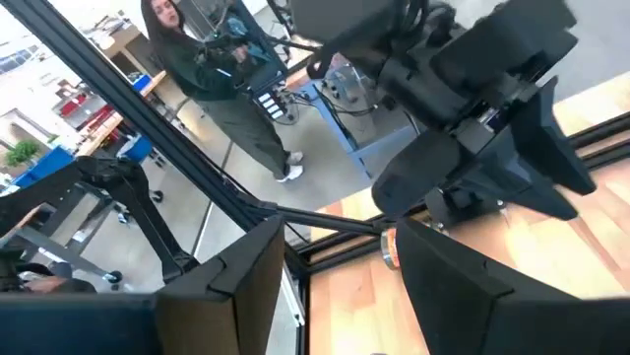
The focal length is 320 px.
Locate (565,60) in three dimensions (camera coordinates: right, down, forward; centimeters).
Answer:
(152.8, -69.3, 191.5)

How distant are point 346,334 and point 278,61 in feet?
5.204

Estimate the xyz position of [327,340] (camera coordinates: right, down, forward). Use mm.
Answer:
(25, 298, 575)

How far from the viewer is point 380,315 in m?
0.551

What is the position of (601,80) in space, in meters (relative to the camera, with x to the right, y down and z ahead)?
(1.526, -0.500, 1.674)

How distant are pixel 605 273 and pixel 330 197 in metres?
1.825

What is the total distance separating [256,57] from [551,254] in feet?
5.852

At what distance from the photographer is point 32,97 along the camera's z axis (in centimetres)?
388.6

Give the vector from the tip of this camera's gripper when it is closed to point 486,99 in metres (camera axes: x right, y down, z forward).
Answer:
(0.096, -0.065, 0.086)

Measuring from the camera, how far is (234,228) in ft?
8.601

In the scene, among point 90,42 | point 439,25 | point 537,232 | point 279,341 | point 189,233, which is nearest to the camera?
point 439,25

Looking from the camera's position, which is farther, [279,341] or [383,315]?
[279,341]

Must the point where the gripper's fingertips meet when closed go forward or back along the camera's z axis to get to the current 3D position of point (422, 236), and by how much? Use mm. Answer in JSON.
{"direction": "back", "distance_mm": 22}

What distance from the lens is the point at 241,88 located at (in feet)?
6.166

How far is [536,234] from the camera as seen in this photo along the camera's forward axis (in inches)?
19.72

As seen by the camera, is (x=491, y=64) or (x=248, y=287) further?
(x=491, y=64)

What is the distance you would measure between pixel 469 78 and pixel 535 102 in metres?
0.046

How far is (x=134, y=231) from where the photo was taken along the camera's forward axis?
3.783 meters

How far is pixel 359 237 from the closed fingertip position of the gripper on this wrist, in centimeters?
59.2

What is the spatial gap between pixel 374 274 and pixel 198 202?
3.042 m

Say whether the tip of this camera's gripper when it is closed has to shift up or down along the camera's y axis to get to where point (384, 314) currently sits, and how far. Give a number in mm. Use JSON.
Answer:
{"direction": "down", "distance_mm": 221}

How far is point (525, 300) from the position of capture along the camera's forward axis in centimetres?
5.6

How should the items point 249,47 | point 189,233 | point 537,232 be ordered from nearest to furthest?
point 537,232 → point 249,47 → point 189,233

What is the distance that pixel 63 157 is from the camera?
311.2 centimetres

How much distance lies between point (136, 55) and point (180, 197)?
8.413 feet

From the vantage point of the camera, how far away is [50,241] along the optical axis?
2.777 metres

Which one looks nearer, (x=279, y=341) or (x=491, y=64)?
(x=491, y=64)
